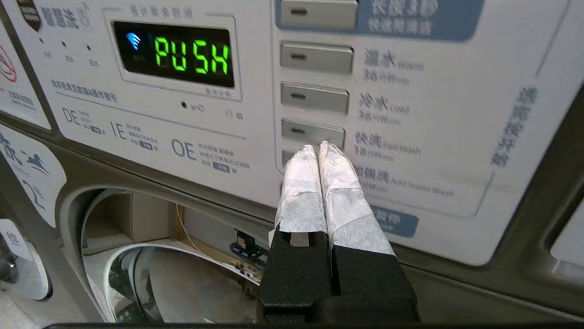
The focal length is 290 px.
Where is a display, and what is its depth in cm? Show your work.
Position in the image: (183, 53)
Edges: (171, 78), (175, 26)
Span in the image = sqrt((175 - 171)**2 + (78 - 26)**2) = 52 px
Real span ~ 2.6 cm
Distance = focal length * real span / span in the image = 290 * 2.6 / 52 = 14.5 cm
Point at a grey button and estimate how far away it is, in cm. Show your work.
Position in the image: (313, 97)
Edges: (281, 93), (348, 102)
Span in the image = sqrt((348 - 281)**2 + (102 - 93)**2) = 68 px
Real span ~ 3.1 cm
Distance = focal length * real span / span in the image = 290 * 3.1 / 68 = 13.2 cm
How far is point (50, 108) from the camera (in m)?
0.221
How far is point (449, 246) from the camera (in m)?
0.137
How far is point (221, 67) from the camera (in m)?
0.139
